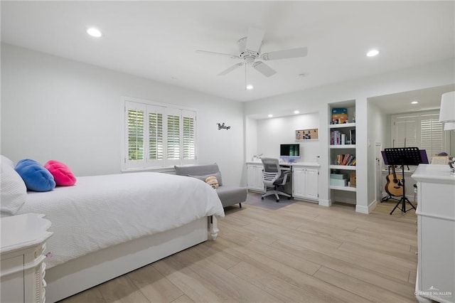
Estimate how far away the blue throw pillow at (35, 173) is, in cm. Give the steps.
Edges: (25, 158), (45, 191)
Real size: about 32.8 cm
Apparent size = sqrt((45 - 25)^2 + (191 - 158)^2) = 39 px
Focal length: about 210 px
Depth = focal length * real size / apparent size = 210 * 32.8 / 39 = 176.6 cm
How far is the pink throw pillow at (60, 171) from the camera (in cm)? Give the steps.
Edges: (52, 159), (69, 186)
Real size: about 31.7 cm
Apparent size = sqrt((69 - 52)^2 + (186 - 159)^2) = 32 px
Depth = focal length * real size / apparent size = 210 * 31.7 / 32 = 208.0 cm
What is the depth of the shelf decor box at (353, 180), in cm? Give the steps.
Edges: (352, 172), (352, 187)
Real size: about 30.5 cm
Apparent size = 187 - 172 = 15 px
Depth = focal length * real size / apparent size = 210 * 30.5 / 15 = 427.0 cm
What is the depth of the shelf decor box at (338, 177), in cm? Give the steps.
Edges: (330, 176), (345, 177)
Real size: about 32.9 cm
Apparent size = sqrt((345 - 330)^2 + (177 - 176)^2) = 15 px
Depth = focal length * real size / apparent size = 210 * 32.9 / 15 = 460.6 cm
